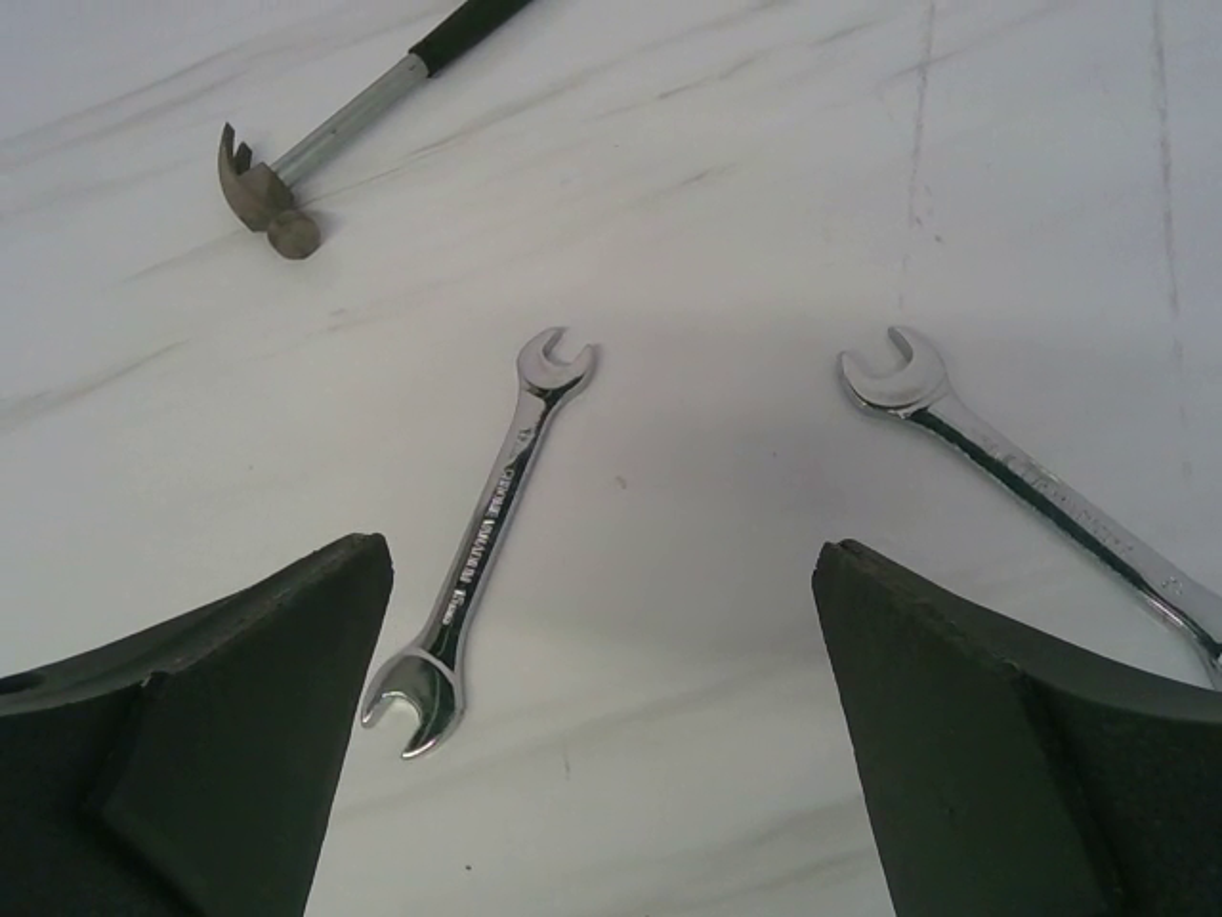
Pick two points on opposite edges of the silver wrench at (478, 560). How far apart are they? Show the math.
Real size ≈ 13.1 cm
Opposite edges: (413, 705), (567, 364)
Size in pixels = √((567 - 413)² + (705 - 364)²) = 374 px
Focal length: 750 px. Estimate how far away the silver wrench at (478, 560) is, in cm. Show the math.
Distance = focal length × real size / size in pixels = 750 × 13.1 / 374 = 26.3 cm
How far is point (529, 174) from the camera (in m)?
0.327
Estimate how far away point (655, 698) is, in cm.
23.3
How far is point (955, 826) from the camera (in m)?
0.092
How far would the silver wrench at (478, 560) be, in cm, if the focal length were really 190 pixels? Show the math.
Distance = focal length × real size / size in pixels = 190 × 13.1 / 374 = 6.7 cm
